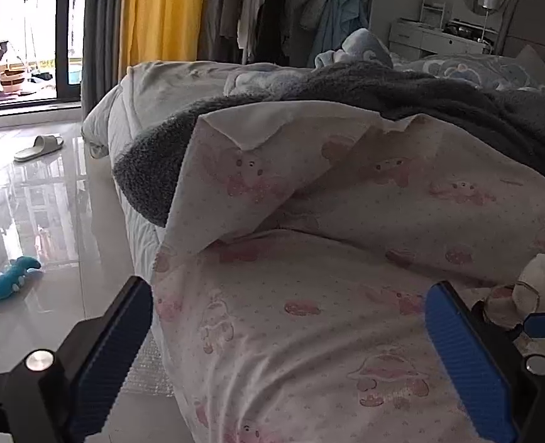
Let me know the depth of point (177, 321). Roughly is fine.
389 millimeters.
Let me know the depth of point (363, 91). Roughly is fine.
381 millimeters.
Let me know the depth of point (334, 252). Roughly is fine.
383 millimeters.
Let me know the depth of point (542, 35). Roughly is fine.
1537 millimeters.
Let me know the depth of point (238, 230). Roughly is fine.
344 millimeters.
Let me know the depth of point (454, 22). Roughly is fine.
2106 millimeters.
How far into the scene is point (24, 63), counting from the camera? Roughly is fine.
2244 millimeters.
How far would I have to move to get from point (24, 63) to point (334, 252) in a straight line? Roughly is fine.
2891 millimeters.
